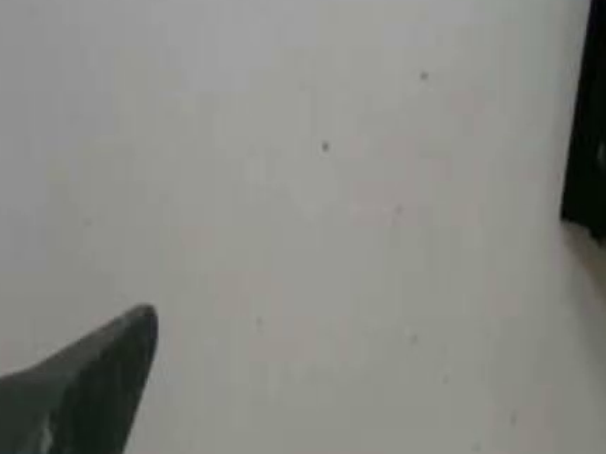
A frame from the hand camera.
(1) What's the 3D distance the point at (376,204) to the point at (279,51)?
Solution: Somewhere around 10.1 cm.
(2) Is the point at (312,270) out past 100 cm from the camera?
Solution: no
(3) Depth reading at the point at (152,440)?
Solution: It's 53.7 cm away.
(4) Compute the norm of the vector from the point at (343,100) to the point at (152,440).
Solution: Best guess: 24.5 cm.
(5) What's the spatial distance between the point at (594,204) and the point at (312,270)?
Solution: Approximately 19.7 cm.
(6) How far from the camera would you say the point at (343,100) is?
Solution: The point at (343,100) sits about 47.3 cm away.
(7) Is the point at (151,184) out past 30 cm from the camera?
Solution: yes
